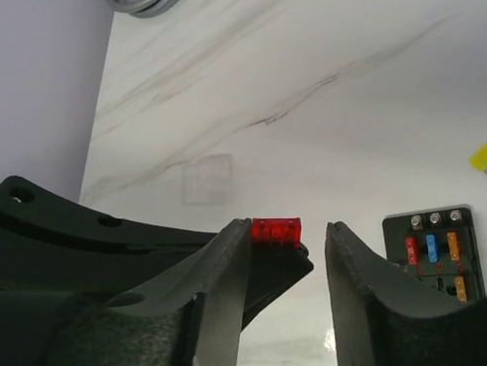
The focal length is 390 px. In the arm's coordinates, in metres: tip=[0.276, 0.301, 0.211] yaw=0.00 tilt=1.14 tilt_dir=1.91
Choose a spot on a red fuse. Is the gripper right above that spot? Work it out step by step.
Red fuse: at (276, 230)
Spot straight below the gripper: (287, 229)
Gap right in the image ≈ -0.004 m
Gap up in the image ≈ 0.000 m
Image right, in the arm's axes = (cos(yaw), sin(yaw)) = (cos(0.00), sin(0.00)) = (1.000, 0.000)
Image up, in the arm's axes = (-sin(yaw), cos(yaw)) = (0.000, 1.000)
Move = gap right × image right + gap up × image up = -0.004 × (1.000, 0.000) + 0.000 × (0.000, 1.000) = (-0.004, 0.000) m
Goal = tip + move = (0.276, 0.301) + (-0.004, 0.000) = (0.272, 0.301) m
Distance to move = √((-0.004)² + 0.000²) = 0.004 m
Lined up (within 0.02 m)? 0.004 < 0.02, so yes
